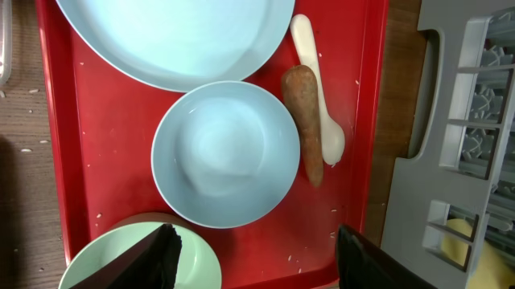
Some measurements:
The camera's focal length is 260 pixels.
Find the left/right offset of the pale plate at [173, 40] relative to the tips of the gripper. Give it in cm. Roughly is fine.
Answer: 7 cm to the left
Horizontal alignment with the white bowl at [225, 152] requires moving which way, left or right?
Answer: Left
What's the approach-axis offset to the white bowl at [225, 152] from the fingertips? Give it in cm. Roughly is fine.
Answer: Roughly 15 cm
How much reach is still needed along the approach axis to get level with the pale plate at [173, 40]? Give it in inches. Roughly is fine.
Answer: Roughly 6 in
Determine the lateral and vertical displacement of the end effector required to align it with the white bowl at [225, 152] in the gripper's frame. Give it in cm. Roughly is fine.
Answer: 3 cm to the left / 4 cm down
